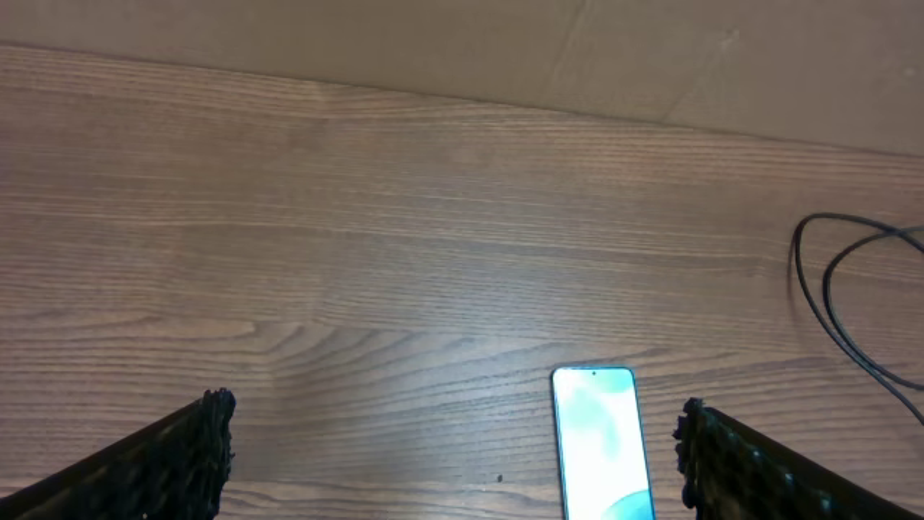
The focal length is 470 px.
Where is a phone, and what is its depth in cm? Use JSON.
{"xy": [598, 418], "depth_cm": 40.2}
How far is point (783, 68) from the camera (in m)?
0.453
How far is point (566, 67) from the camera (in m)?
0.460
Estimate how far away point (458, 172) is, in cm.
47.2
